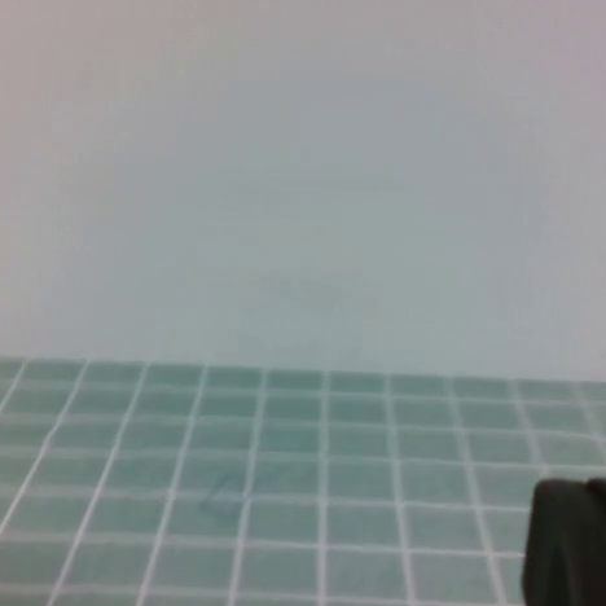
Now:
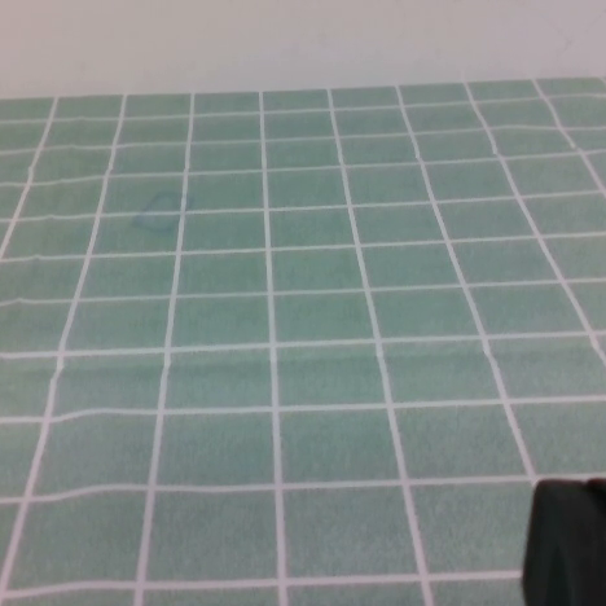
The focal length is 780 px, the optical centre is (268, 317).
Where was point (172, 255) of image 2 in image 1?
[234, 546]
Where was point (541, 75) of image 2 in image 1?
[587, 378]
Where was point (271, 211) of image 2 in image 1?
[327, 503]
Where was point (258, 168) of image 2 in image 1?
[318, 454]
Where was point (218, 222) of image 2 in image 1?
[277, 511]
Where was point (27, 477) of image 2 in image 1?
out of view
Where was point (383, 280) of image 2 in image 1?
[428, 595]
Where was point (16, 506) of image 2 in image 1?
out of view
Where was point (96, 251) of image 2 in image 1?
[166, 536]
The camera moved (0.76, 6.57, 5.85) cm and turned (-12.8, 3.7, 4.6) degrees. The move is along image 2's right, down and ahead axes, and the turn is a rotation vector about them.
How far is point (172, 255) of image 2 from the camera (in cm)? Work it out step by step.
Same point in image 1: (234, 546)
Lens distortion: small
With the camera's turn undone = (234, 546) rotated by (12.8, -3.7, -4.6) degrees = (197, 370)
Shift in y = 370 - 255 = 115 px
Pixels from centre = 370 - 317 = 53 px
Depth = (focal length * move down - pixels from centre * move ahead) / shift = (780 * 6.57 - 53 * 5.85) / 115 = (5124.6 - 310.05) / 115 = 4814.55 / 115 = 41.9 cm
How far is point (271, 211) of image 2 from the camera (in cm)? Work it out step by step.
Same point in image 1: (327, 503)
Lens distortion: small
With the camera's turn undone = (327, 503) rotated by (12.8, -3.7, -4.6) degrees = (283, 322)
Shift in y = 322 - 211 = 111 px
Pixels from centre = 322 - 317 = 5 px
Depth = (focal length * move down - pixels from centre * move ahead) / shift = (780 * 6.57 - 5 * 5.85) / 111 = (5124.6 - 29.25) / 111 = 5095.35 / 111 = 45.9 cm
